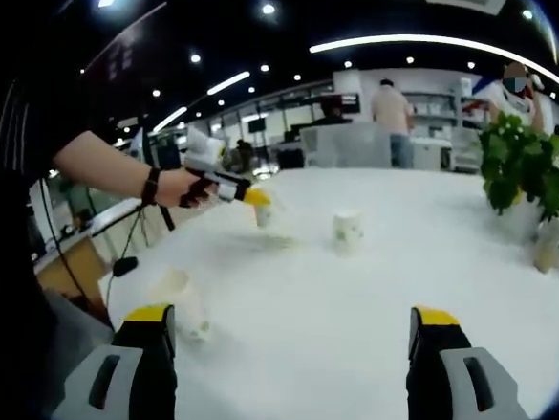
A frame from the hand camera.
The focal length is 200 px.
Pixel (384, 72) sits three hundred sixty-one centimetres from the camera.
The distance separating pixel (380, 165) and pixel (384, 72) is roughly four hundred fifty-two centimetres.
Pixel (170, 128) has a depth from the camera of four hundred ninety-six centimetres.
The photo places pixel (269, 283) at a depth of thirty-five centimetres.
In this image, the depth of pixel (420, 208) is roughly forty-nine centimetres.
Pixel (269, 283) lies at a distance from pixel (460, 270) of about thirty-six centimetres.
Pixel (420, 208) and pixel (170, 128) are six hundred twenty-one centimetres apart.
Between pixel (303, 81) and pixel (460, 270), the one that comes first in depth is pixel (460, 270).
